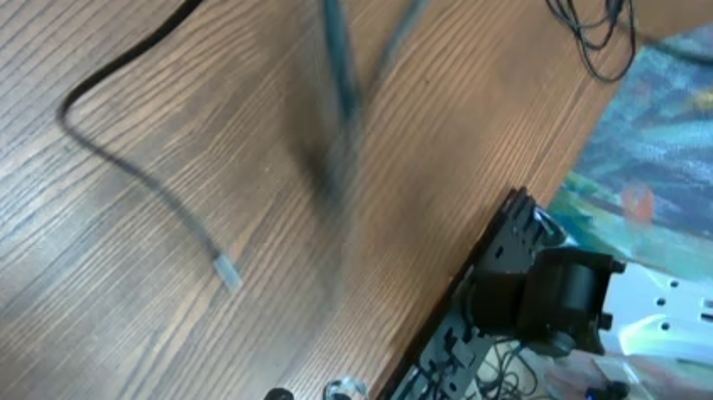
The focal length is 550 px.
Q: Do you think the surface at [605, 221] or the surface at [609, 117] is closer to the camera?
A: In the depth comparison of the surface at [605, 221] and the surface at [609, 117], the closer one is the surface at [609, 117].
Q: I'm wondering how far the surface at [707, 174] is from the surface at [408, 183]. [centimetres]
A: The surface at [408, 183] and the surface at [707, 174] are 71.7 centimetres apart.
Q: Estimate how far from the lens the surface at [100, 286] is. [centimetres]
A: From the lens, the surface at [100, 286] is about 39.3 centimetres away.
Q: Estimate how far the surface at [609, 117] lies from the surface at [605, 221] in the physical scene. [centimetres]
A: From the surface at [605, 221] to the surface at [609, 117] it is 29.0 centimetres.
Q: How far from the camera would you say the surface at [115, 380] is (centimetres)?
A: The camera is separated from the surface at [115, 380] by 39.1 centimetres.
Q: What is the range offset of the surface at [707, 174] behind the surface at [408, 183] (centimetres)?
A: With the surface at [408, 183] set to zero depth, the surface at [707, 174] sits at 44.0 centimetres.
